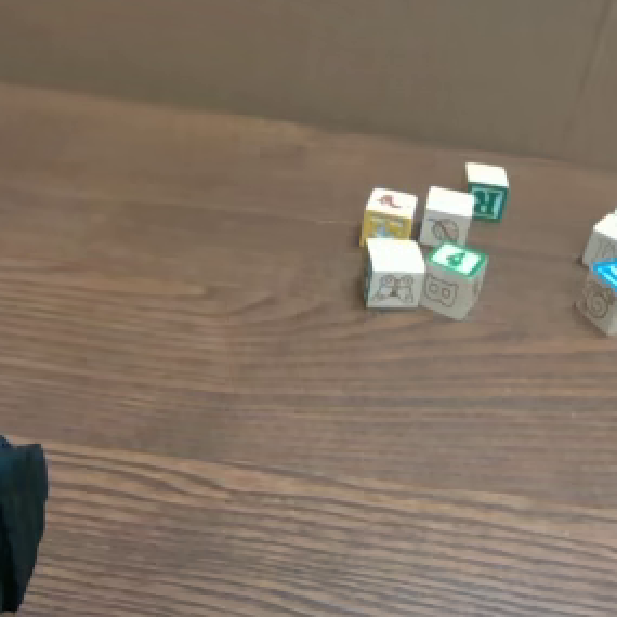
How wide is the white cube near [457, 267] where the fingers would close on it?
30 millimeters.
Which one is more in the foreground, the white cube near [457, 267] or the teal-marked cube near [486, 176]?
The white cube.
